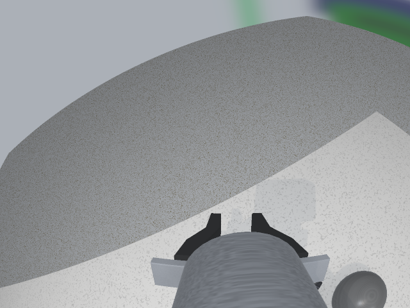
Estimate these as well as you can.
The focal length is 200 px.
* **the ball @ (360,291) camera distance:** 11 cm
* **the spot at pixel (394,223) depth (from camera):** 17 cm
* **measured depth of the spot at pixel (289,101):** 154 cm
